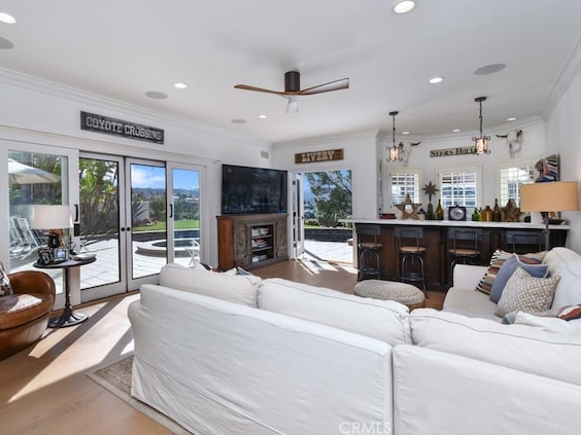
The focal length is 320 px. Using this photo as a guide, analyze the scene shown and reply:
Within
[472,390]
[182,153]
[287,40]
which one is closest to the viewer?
[472,390]

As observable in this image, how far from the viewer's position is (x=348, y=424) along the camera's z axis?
127cm

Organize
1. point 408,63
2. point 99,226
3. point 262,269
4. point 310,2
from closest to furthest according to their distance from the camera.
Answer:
point 310,2 → point 408,63 → point 99,226 → point 262,269

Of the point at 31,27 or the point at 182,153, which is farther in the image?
the point at 182,153

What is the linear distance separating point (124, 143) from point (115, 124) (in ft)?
0.85

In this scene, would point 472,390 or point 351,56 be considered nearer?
point 472,390

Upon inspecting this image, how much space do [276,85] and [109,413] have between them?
11.5ft

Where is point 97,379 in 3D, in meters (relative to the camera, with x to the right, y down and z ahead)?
(-1.42, 1.19, 2.28)

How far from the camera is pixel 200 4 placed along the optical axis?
2.27 meters

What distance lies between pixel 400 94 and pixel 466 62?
3.19 ft

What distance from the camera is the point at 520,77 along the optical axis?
12.7 feet

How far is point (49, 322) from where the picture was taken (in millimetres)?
3321

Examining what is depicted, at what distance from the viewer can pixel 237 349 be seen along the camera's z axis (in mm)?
1562

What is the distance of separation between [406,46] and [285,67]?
3.80ft

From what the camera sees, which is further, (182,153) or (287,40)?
(182,153)

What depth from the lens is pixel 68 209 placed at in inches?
127

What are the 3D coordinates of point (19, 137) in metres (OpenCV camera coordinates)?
(-2.95, -0.87, 3.34)

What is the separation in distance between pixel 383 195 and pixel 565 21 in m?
4.60

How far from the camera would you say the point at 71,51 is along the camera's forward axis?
2872 millimetres

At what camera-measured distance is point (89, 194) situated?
13.5ft

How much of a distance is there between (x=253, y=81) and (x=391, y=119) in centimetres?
285

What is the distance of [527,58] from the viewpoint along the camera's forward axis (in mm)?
3349

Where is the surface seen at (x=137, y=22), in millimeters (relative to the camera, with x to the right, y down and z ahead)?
(-1204, -1537, 2461)
